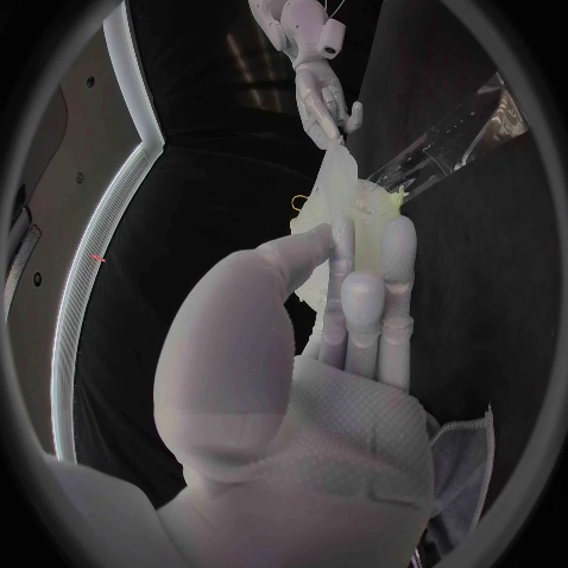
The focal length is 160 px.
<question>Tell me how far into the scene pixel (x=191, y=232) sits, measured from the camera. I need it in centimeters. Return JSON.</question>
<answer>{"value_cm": 92.2}</answer>
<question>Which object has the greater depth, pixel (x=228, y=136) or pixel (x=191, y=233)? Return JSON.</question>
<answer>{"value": "pixel (x=228, y=136)"}</answer>
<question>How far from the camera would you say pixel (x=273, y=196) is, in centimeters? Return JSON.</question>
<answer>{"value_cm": 100.0}</answer>
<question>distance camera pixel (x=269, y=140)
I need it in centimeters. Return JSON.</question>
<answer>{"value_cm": 109.3}</answer>
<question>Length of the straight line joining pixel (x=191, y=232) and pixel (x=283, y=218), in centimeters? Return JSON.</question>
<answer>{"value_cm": 59.2}</answer>
